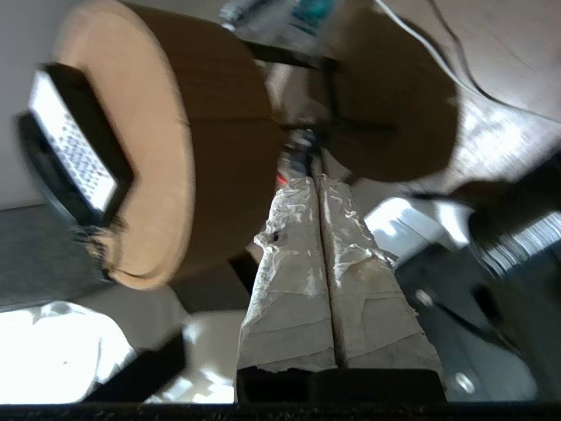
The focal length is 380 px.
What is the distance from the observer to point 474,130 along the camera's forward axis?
789mm

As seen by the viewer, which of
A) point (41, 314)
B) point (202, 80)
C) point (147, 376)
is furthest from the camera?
point (41, 314)

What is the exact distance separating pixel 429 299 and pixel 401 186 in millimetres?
533

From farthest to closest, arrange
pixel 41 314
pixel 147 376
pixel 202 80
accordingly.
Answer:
pixel 41 314
pixel 202 80
pixel 147 376

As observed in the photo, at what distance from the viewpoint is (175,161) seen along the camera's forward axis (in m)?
0.434

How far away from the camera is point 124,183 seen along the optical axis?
50.2cm

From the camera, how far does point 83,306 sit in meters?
0.863

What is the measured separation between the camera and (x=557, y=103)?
0.689 metres

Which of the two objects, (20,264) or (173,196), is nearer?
(173,196)

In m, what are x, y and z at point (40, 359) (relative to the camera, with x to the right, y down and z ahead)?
(-0.543, 0.337, 0.837)

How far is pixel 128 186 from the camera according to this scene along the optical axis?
51.0 cm

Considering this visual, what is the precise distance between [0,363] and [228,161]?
83.2 centimetres

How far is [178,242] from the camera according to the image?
46.4 centimetres

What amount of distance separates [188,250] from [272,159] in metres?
0.166

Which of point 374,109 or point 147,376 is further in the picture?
point 374,109

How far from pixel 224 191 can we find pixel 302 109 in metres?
0.652

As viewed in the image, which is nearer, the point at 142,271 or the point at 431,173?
the point at 142,271

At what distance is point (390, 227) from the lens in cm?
65.5

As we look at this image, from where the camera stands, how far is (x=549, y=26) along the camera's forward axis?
25.94 inches

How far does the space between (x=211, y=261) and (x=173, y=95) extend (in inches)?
9.50

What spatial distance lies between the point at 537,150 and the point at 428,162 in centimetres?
21.3

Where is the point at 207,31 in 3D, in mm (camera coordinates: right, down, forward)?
(-96, -233, 487)

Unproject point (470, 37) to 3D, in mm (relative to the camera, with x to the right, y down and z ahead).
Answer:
(379, -348, 751)
